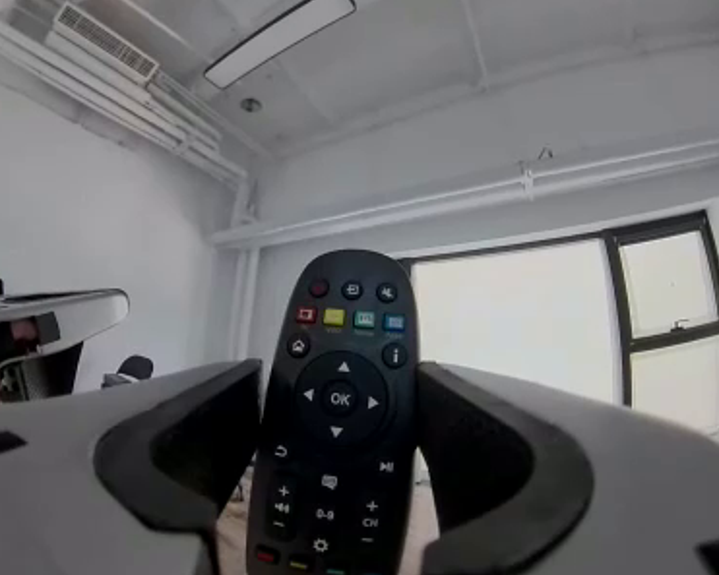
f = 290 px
Prompt: Tell me how much more distant the spot at (254,41) is than the black remote control @ (336,436). Report lengths in metres. Just the number.
Response: 1.21

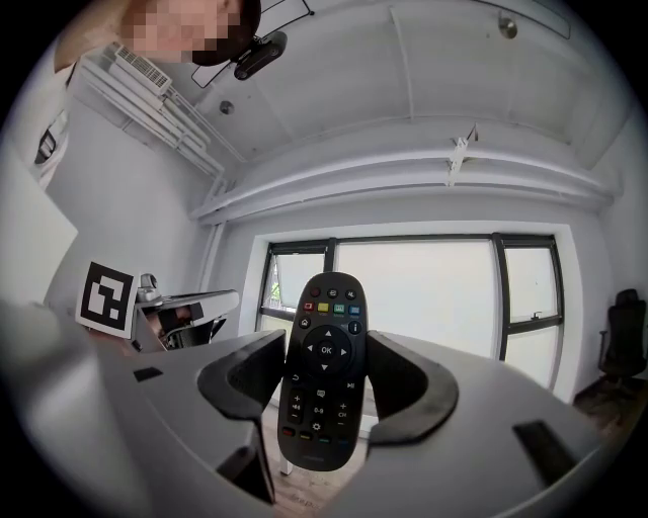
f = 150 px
Prompt: Tell me how much more distant the spot at (274,264) is than the remote control @ (324,373). Report lengths in metres. Just the number.
Response: 1.95

